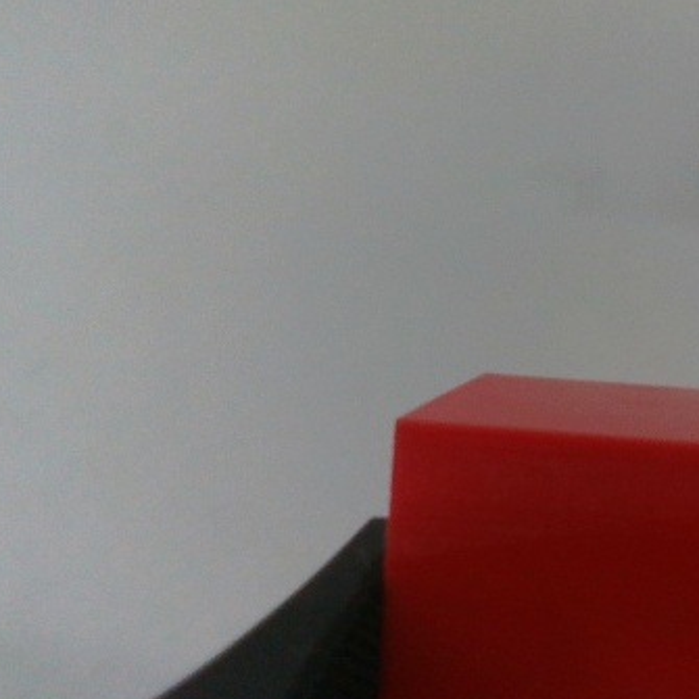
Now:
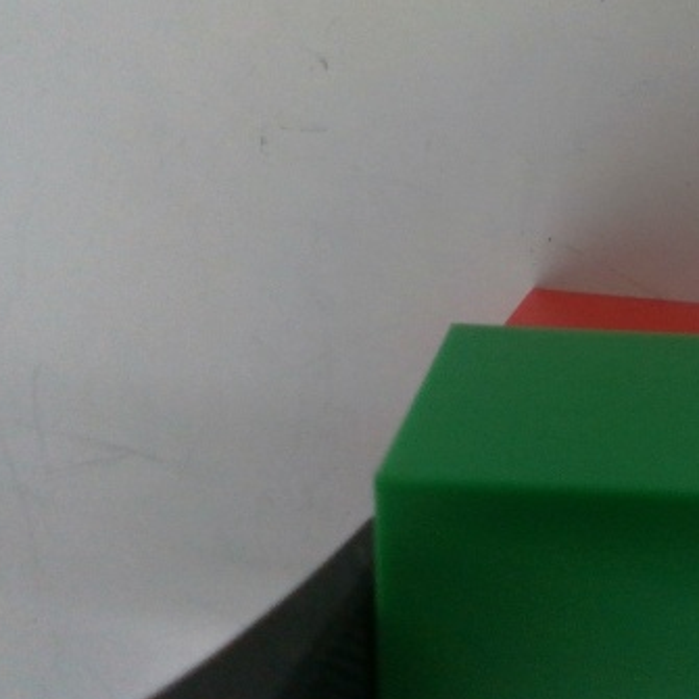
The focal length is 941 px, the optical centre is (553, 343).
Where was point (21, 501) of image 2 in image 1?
out of view
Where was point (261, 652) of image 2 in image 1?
on the gripper
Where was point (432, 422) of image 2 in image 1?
on the gripper
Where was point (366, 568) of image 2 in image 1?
on the gripper
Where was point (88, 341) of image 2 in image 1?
out of view
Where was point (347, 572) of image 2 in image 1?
on the gripper
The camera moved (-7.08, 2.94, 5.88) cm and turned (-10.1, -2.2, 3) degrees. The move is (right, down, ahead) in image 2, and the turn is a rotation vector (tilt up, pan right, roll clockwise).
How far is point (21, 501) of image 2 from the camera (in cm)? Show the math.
In image 1: out of view, so can't triangulate
Depth ≈ 19.7 cm
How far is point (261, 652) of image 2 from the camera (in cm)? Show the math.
In image 1: it moves with the camera, so can't triangulate
Depth ≈ 8.4 cm
